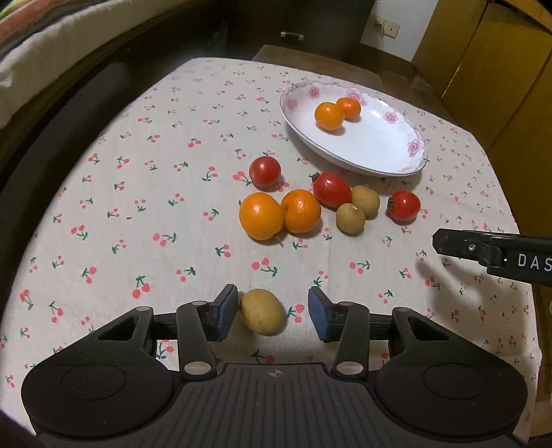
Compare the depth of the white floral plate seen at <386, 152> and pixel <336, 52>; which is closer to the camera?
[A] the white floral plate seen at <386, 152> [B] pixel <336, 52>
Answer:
[A]
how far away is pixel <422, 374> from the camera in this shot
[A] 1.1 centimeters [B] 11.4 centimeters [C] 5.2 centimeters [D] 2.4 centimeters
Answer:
[C]
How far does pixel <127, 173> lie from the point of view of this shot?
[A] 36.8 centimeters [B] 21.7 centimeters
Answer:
[B]
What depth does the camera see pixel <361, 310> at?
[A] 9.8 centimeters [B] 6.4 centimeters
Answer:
[A]
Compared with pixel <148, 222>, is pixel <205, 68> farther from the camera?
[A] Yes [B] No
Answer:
[A]
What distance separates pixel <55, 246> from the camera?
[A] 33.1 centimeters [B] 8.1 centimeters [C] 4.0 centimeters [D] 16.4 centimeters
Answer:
[D]
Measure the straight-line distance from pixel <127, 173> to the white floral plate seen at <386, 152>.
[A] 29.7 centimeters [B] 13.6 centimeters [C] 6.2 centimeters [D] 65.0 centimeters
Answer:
[A]
